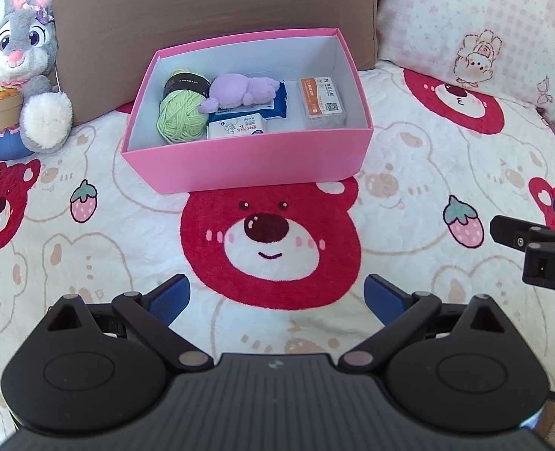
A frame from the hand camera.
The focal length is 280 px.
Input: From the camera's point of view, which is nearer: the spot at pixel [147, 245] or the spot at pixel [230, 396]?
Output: The spot at pixel [230, 396]
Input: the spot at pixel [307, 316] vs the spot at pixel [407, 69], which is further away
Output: The spot at pixel [407, 69]
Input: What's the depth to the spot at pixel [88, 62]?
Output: 351 millimetres
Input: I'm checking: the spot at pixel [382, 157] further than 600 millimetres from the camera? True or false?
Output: False
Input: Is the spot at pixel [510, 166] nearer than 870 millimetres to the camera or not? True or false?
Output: True
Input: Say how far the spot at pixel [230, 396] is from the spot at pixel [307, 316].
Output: 269 millimetres
